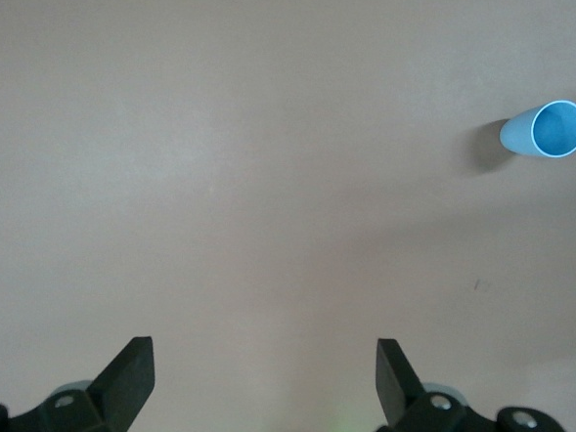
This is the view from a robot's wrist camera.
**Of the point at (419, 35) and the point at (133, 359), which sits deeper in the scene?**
The point at (419, 35).

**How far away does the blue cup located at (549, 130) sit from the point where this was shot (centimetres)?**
59.6 centimeters.

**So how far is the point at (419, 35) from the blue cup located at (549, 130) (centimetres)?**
25.6 centimeters.

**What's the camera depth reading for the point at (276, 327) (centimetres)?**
68.0 centimeters.

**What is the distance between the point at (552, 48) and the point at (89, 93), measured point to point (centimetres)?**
75.6 centimeters.

